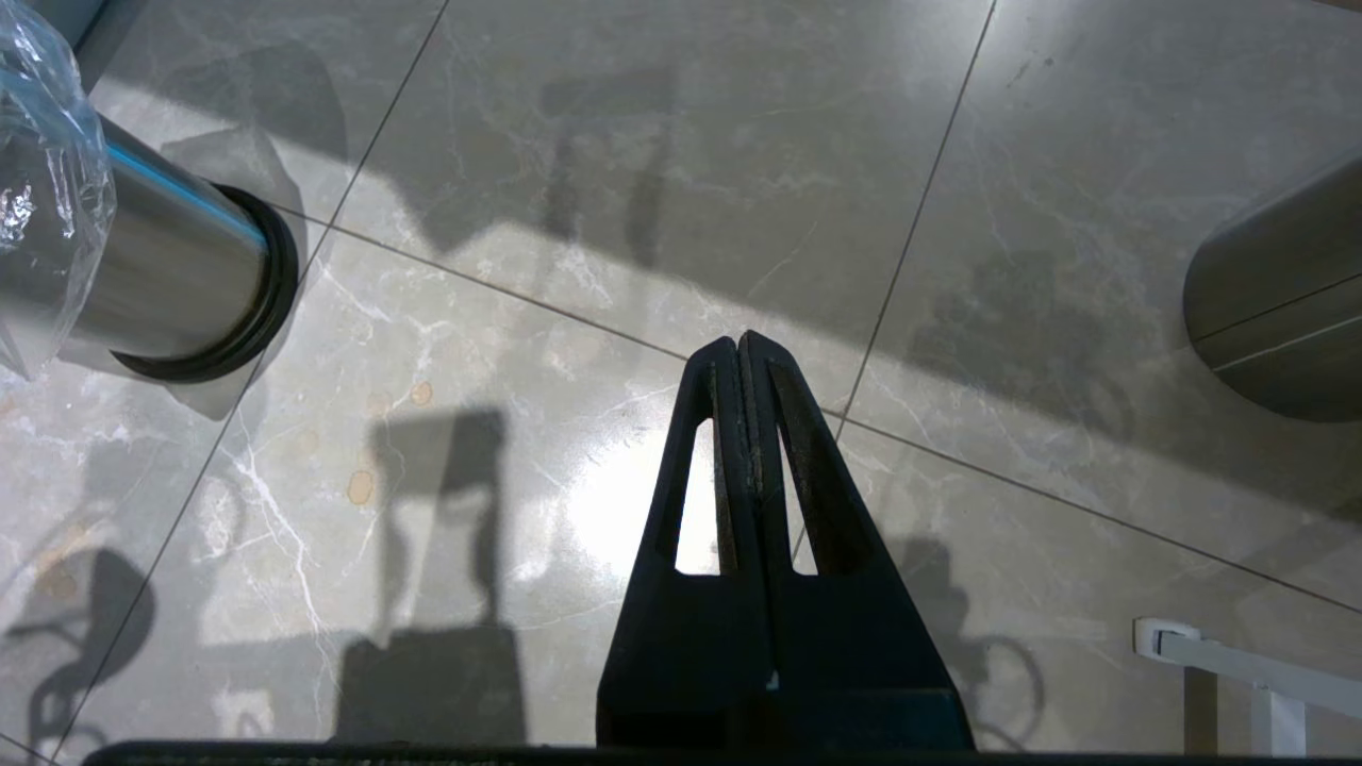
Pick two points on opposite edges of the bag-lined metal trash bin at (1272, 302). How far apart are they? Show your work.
Physical span ≈ 19.3 cm
Edges: (1272, 195), (1272, 410)
Apparent span = 410 − 195 = 215 px
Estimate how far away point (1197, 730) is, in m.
0.583
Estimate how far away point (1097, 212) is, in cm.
68.1
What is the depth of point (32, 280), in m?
0.495
